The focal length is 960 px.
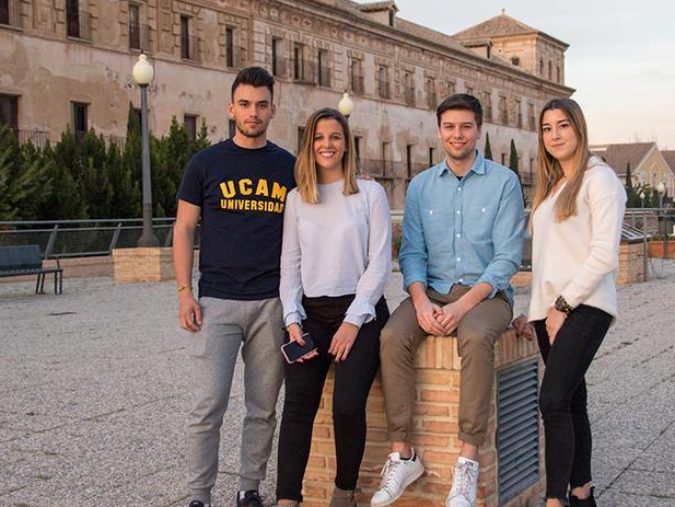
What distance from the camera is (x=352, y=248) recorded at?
4156mm

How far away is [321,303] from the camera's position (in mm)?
4164

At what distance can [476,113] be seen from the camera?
4312 millimetres

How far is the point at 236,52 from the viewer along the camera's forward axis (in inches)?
1544

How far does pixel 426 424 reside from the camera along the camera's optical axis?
407 centimetres

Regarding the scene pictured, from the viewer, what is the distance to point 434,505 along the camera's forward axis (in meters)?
4.07

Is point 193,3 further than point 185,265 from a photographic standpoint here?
Yes

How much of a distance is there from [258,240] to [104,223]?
20410mm

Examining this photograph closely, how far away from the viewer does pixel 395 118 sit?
51.1 metres

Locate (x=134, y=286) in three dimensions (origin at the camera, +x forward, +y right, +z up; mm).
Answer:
(18211, -3828, -617)

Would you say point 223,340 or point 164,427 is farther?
point 164,427

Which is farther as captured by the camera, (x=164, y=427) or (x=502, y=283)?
(x=164, y=427)

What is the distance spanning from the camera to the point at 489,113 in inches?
2414

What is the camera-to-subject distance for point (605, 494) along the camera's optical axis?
15.0 ft

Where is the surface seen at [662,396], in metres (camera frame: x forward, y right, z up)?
(6.87, 2.34, -1.03)

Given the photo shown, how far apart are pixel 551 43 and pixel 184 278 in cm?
7179

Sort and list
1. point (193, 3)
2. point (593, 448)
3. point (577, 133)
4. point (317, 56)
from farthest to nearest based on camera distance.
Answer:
point (317, 56) → point (193, 3) → point (593, 448) → point (577, 133)

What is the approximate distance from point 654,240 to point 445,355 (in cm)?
2280

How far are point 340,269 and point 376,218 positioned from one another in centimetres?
27

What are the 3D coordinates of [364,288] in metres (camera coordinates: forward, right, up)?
(4.07, 0.12, -0.15)

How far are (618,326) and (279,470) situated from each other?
295 inches

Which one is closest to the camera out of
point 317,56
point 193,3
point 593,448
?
point 593,448

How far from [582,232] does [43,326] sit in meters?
9.14
